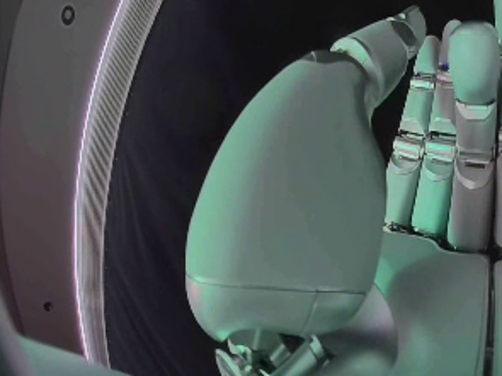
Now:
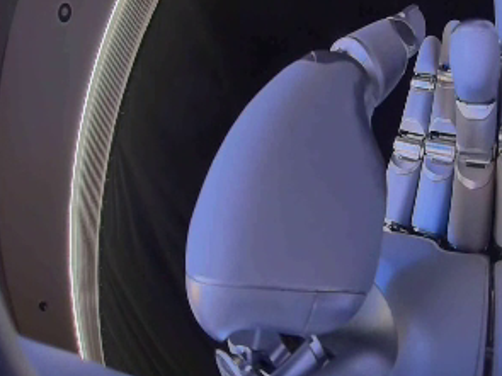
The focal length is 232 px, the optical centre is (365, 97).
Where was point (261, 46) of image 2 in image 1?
[263, 47]
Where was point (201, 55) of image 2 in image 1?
[204, 56]
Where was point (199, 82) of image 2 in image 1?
[202, 83]
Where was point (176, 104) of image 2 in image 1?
[179, 105]
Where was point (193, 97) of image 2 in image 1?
[196, 98]
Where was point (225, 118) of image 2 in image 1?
[228, 119]
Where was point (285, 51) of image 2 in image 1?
[287, 52]
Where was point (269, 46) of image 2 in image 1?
[272, 47]
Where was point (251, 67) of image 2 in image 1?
[253, 67]
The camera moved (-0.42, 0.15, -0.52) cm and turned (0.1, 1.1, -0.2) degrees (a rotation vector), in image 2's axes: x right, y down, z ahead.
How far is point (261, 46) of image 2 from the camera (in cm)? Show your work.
In image 1: (263, 47)
Lens distortion: too large to triangulate
Estimated depth ~ 68.6 cm
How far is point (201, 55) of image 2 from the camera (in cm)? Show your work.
In image 1: (204, 56)
Lens distortion: too large to triangulate
Estimated depth ~ 73.3 cm
